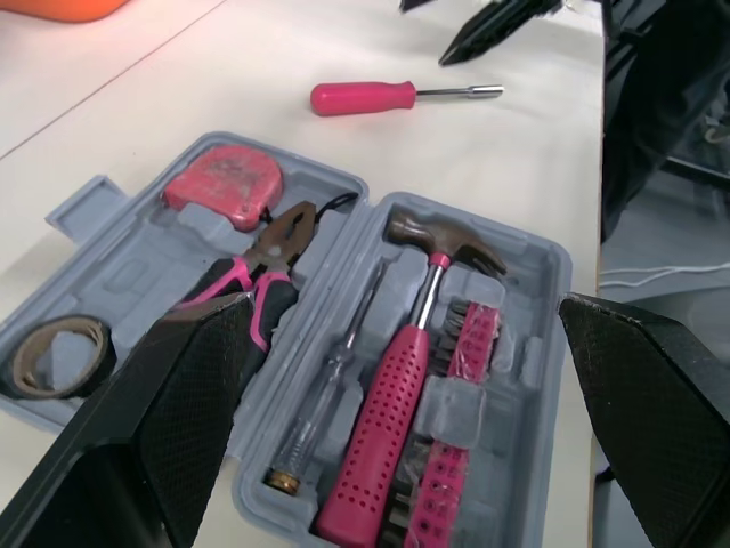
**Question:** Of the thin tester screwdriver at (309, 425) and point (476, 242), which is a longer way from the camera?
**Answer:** Point (476, 242) is the more distant one.

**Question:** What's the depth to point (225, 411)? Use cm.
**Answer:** 8.3 cm from the camera.

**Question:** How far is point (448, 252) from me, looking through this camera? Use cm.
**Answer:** I'd estimate 26.1 cm.

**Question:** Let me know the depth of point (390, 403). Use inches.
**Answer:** Looks like 7.9 in.

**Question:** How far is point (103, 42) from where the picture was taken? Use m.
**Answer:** The camera is 0.393 m from point (103, 42).

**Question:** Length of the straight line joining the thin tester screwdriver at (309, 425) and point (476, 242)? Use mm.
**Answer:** About 141 mm.

